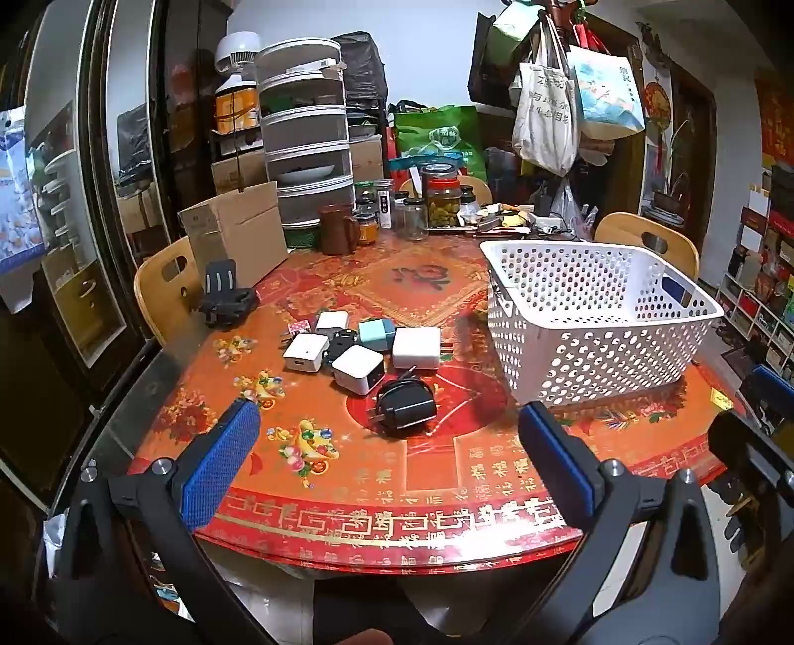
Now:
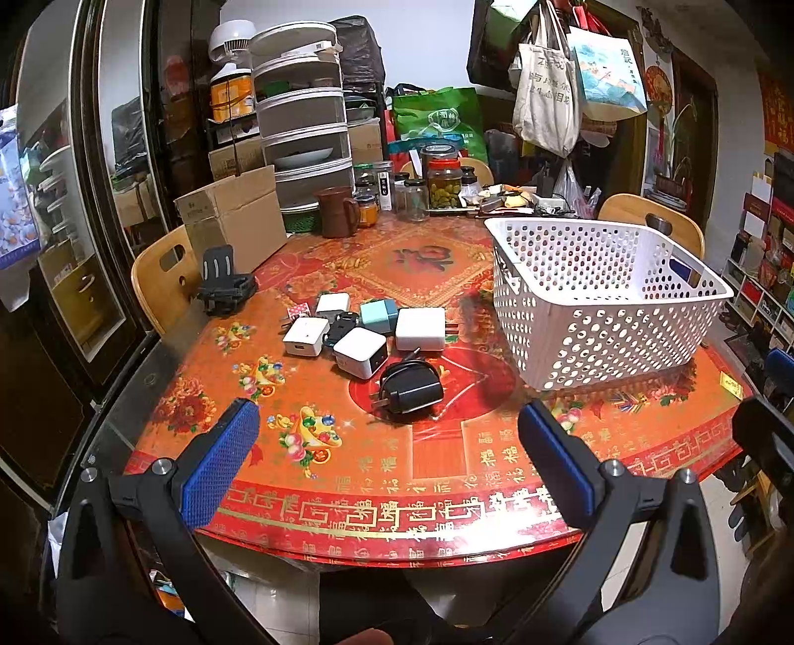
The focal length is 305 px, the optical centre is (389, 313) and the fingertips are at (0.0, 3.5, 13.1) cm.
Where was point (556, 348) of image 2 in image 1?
[544, 369]
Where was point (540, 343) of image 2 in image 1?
[530, 364]
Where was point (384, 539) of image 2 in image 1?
[378, 547]
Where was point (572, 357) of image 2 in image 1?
[561, 378]
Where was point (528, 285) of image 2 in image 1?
[519, 309]
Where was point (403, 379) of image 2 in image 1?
[398, 396]
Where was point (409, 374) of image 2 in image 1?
[404, 391]
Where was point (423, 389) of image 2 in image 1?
[418, 406]
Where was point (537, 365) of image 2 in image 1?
[526, 385]
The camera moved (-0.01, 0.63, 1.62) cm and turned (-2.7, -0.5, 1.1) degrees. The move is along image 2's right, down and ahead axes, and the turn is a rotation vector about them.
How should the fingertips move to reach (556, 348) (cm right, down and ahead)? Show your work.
Same point in image 1: (544, 369)
Lens distortion: too large to triangulate
Estimated depth ≈ 27.1 cm
Right of the camera ≈ 16.7 cm
Down from the camera ≈ 3.5 cm
Offset = (right, down, depth) - fingertips = (16.7, 3.5, 27.1) - (0.0, 3.5, 13.1) = (16.7, 0.0, 14.0) cm
Would the fingertips close on that exact spot? no
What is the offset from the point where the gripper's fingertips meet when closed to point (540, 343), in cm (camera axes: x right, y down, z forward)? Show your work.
Same point in image 1: (530, 364)
Lens distortion: small
With the camera's turn undone = (530, 364) rotated by (2.7, 0.5, -1.1) degrees = (533, 347)
Parallax in x = 533 - 540 = -7 px, too small to triangulate
Estimated depth ≈ 27.8 cm
Right of the camera ≈ 15.1 cm
Down from the camera ≈ 3.0 cm
Offset = (right, down, depth) - fingertips = (15.1, 3.0, 27.8) - (0.0, 3.5, 13.1) = (15.1, -0.5, 14.7) cm
Would the fingertips close on that exact spot? no
